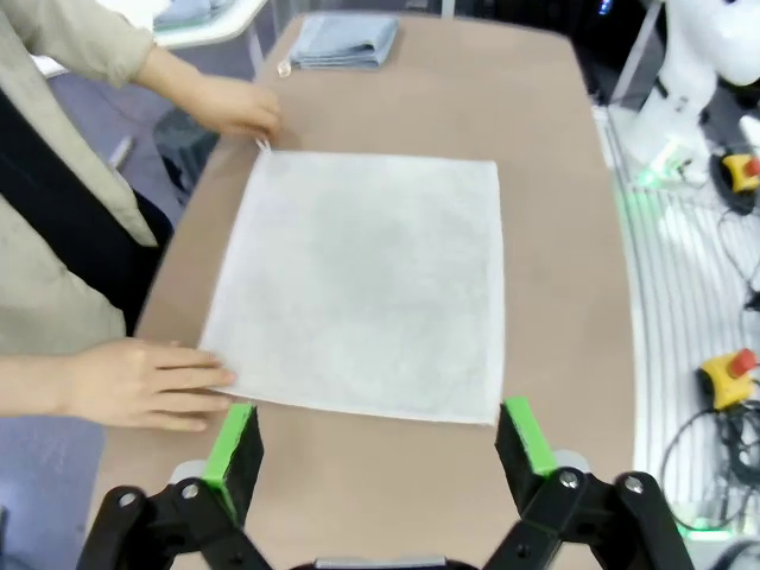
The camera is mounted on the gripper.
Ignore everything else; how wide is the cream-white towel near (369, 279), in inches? 13.5 inches
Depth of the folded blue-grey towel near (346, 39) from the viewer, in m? 0.698 meters
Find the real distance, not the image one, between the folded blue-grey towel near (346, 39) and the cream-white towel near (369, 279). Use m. 0.496 meters
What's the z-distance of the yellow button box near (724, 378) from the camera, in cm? 49.8 centimeters
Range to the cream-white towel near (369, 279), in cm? 49.8 centimeters
